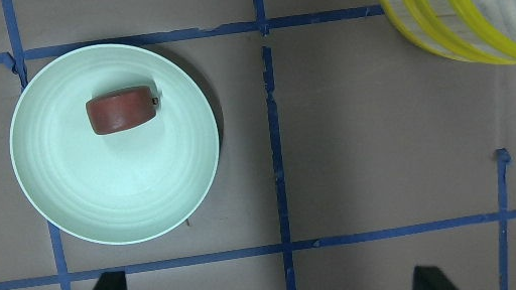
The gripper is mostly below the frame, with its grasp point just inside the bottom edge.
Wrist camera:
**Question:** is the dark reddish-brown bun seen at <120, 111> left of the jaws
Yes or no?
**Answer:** yes

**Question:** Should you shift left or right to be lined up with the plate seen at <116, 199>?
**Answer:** left

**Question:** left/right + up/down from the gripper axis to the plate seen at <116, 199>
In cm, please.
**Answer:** 13.1 left, then 6.6 down

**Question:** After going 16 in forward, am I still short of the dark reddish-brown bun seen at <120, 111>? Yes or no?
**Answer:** no

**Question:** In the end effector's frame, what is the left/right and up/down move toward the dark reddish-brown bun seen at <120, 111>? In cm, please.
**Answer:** 11.3 left, then 3.2 up

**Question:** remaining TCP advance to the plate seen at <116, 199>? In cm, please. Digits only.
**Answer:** 32.0

